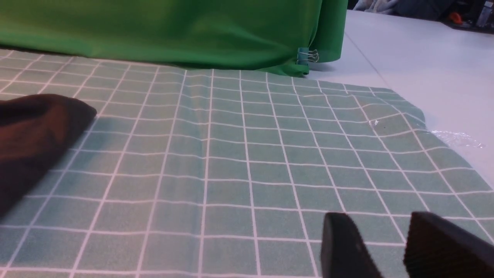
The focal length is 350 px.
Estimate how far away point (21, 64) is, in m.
0.562
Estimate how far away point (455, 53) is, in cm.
94.6
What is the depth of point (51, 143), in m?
0.378
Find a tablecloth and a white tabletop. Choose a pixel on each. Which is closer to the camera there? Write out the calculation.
Tablecloth: at (405, 116), depth ≈ 57.3 cm
White tabletop: at (425, 58), depth ≈ 87.4 cm
Depths: 57.3 < 87.4
Answer: tablecloth
